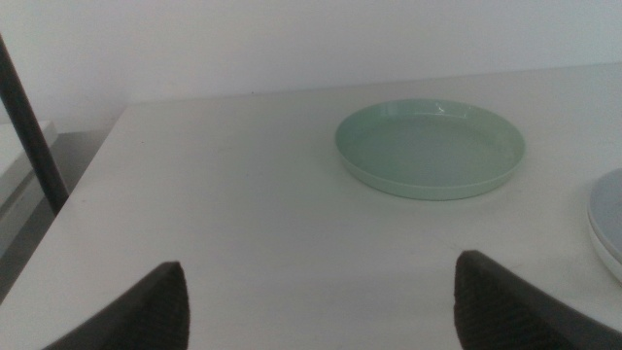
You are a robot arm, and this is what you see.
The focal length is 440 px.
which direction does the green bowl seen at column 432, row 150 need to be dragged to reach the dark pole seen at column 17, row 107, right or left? Left.
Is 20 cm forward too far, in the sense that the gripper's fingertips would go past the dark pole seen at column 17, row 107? No.
